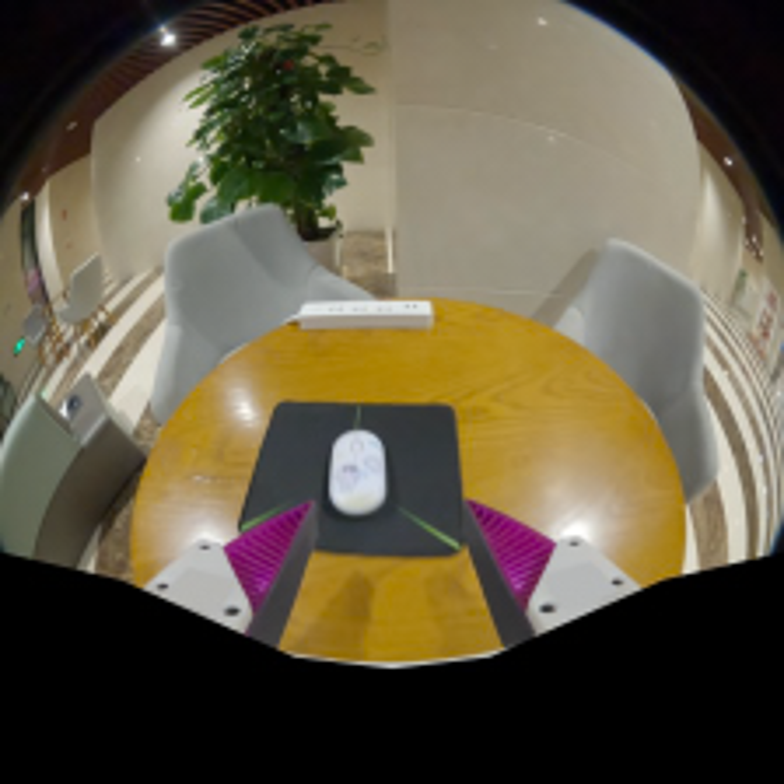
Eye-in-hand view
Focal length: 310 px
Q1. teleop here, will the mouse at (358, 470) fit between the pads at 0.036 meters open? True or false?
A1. False

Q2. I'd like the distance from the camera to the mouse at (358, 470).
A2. Maybe 12.4 inches.

